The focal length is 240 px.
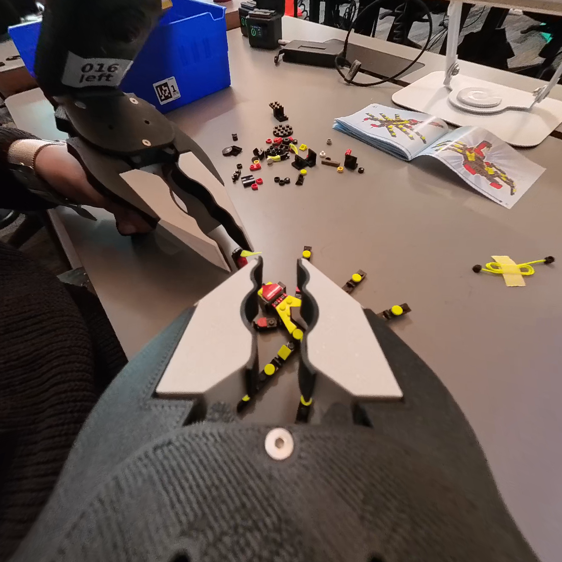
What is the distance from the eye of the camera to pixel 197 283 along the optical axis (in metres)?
0.23

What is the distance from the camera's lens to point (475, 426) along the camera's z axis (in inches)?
6.35

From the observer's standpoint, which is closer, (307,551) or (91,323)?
(307,551)

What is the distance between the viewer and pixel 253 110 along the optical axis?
0.41 meters

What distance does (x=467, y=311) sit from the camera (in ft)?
0.67

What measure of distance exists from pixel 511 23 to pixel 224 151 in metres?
3.49

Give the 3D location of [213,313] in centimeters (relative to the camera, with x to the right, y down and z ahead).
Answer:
(-2.6, 1.2, 9.0)

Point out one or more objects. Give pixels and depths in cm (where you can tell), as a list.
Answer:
- open booklet (426, 142): 32.6 cm
- blue bin (188, 51): 38.1 cm
- model (282, 307): 19.3 cm
- taped yellow-green cord (510, 267)

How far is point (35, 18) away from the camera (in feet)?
2.18

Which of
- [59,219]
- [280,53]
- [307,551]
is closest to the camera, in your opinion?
[307,551]

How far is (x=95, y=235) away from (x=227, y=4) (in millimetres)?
877

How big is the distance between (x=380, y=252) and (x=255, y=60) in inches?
22.59

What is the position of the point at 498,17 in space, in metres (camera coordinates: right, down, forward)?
(1.196, -1.449, 1.298)

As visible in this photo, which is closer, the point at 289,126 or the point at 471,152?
the point at 471,152

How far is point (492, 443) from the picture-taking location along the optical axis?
6.13 inches

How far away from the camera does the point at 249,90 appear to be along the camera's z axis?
45.6 centimetres

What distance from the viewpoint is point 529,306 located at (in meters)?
0.20

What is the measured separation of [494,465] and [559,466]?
39 millimetres
